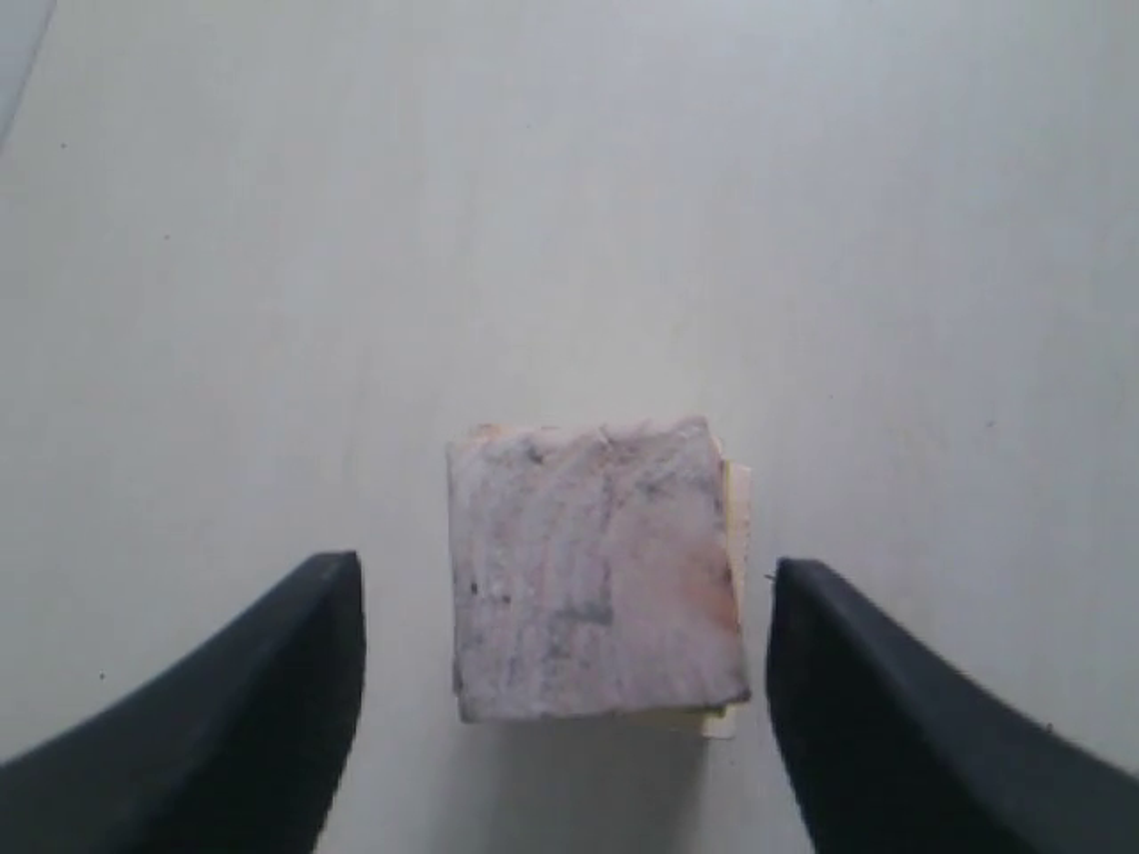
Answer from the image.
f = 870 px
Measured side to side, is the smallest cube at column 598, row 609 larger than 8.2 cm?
nope
